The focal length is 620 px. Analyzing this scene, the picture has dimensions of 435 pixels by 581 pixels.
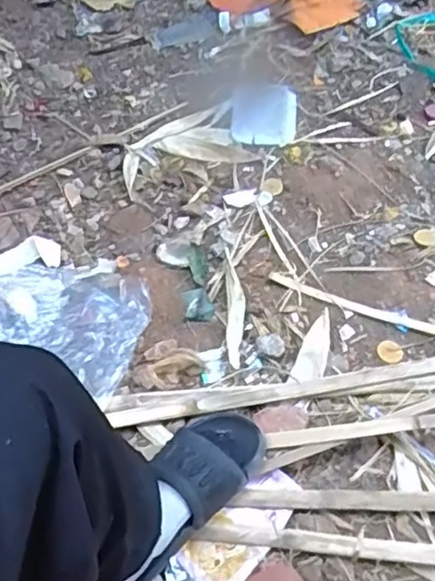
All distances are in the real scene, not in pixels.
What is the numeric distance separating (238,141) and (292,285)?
1.108 ft

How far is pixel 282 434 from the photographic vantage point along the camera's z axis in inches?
32.06

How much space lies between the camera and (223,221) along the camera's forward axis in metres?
1.071

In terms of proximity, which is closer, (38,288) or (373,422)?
(373,422)

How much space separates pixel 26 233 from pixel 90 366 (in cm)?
31.7

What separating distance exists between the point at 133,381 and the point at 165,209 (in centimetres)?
34.1

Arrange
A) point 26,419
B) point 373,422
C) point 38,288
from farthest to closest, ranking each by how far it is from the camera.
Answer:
1. point 38,288
2. point 373,422
3. point 26,419

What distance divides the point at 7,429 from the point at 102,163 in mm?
894

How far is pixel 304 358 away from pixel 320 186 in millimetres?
338

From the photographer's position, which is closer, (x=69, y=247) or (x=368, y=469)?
(x=368, y=469)

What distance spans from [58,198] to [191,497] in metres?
0.635

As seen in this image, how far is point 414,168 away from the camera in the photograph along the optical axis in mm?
1098

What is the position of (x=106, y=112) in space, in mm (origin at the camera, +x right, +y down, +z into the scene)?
(-226, -361, 1260)

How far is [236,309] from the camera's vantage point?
3.138 feet

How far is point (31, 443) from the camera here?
360mm

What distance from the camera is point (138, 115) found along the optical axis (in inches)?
49.19

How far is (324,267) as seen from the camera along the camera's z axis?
1010mm

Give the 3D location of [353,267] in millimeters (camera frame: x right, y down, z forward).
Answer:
(223, -37, 1004)

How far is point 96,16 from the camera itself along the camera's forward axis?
141.2cm

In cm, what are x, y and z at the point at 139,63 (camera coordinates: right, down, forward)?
(-16.7, -48.7, 132.9)

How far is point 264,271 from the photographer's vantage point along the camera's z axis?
100.7 centimetres

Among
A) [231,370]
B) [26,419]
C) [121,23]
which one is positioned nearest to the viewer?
[26,419]

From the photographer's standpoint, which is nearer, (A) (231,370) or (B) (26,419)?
(B) (26,419)
